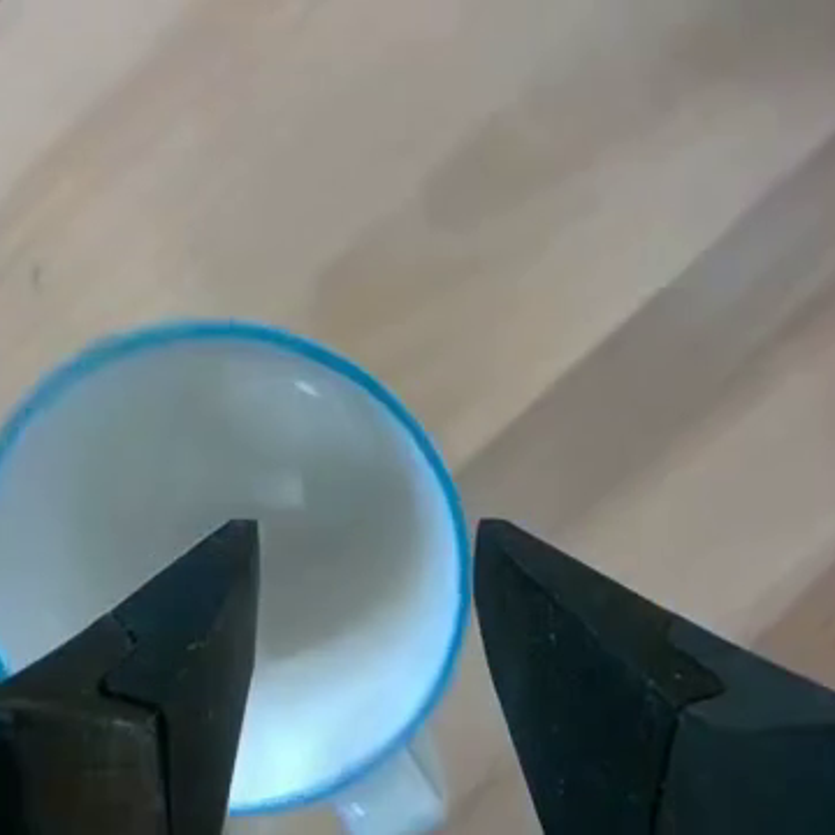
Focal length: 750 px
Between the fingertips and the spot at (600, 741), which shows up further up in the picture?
the fingertips
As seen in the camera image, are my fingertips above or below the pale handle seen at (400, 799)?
above
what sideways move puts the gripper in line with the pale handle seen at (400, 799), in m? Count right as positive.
0.024
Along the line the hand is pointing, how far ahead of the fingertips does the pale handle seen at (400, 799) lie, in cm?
12.0
